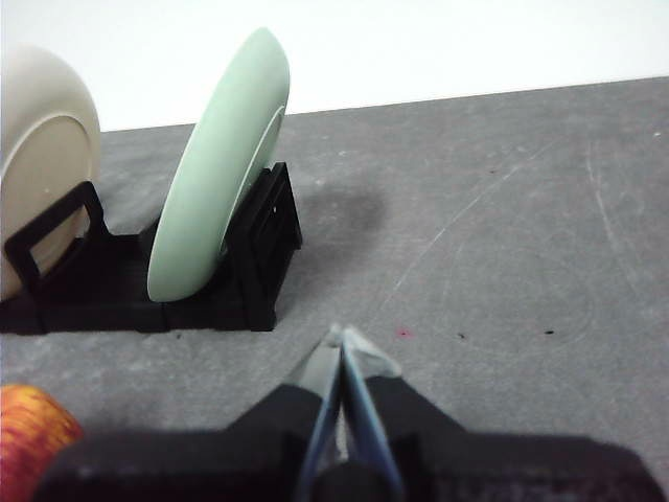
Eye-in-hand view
**Question:** distance from fingertips to the pale green plate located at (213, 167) in cm? Number only.
**Answer:** 14

